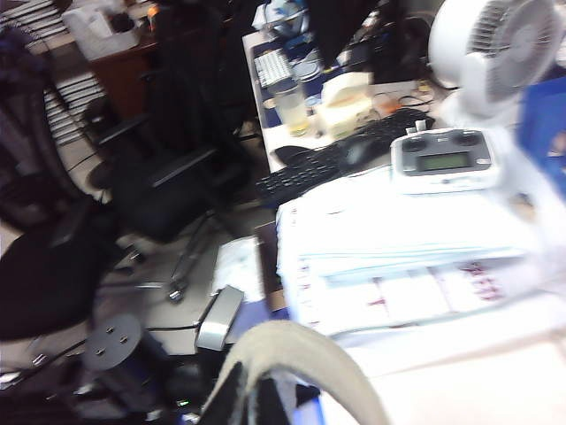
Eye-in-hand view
**Question:** Depth to the spot at (81, 380), please. Answer in meters. Just the number.
**Answer:** 0.429

**Question:** From this vantage point, how far off is the spot at (94, 13), in meters? Just the number.
**Answer:** 2.357

**Question:** Tell me the distance from the viewpoint to the spot at (320, 328). Answer in meters. Just the number.
**Answer:** 0.649

**Question:** is the spot at (304, 60) closer than 0.7 metres to the camera
Reply YES or NO.
**Answer:** NO

